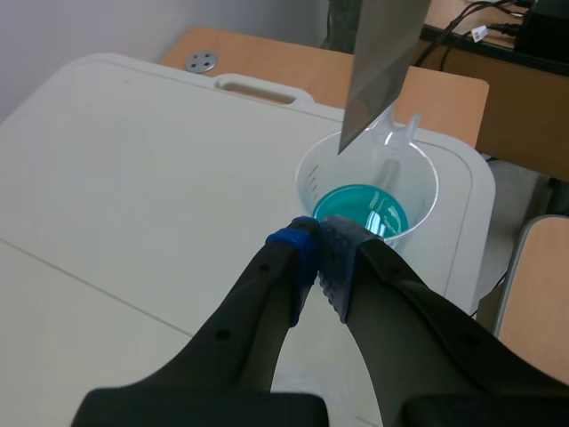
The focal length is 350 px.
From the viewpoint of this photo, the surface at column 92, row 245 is 338 mm away.
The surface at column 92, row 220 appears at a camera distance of 353 mm.
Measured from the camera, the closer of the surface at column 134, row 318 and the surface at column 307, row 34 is the surface at column 134, row 318.
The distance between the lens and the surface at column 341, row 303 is 100 mm.
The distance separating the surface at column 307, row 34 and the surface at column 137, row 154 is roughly 1319 mm.
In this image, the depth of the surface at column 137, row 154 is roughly 390 mm.
